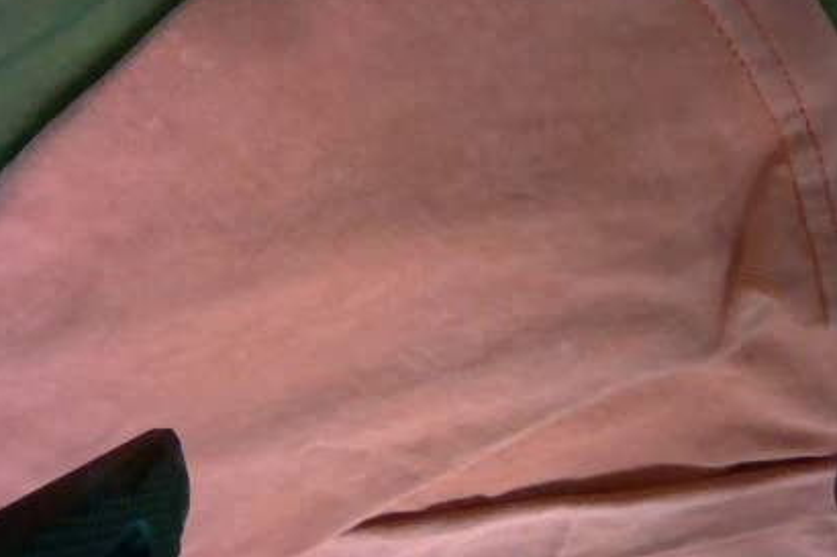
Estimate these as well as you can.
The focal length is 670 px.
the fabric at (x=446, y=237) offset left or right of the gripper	1.5 cm to the left
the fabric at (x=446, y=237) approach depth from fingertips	7.8 cm
